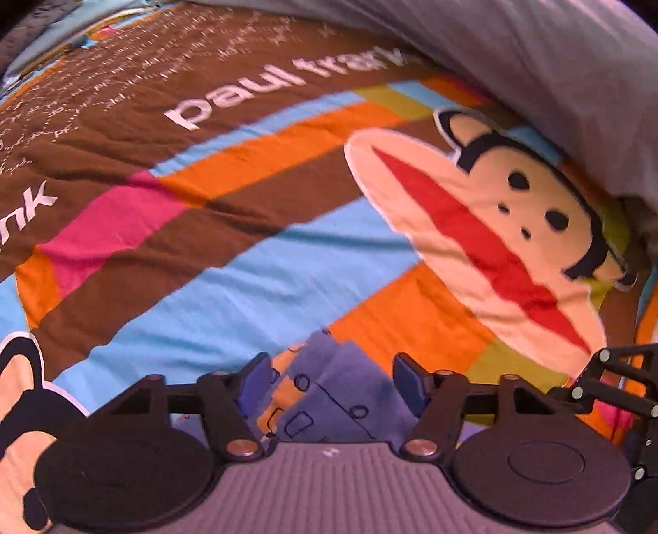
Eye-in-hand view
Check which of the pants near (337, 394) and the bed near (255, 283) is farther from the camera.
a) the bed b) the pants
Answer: a
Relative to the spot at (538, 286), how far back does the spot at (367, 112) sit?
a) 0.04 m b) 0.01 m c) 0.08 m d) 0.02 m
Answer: c
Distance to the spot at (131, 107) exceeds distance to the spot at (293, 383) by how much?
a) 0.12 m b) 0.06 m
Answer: a
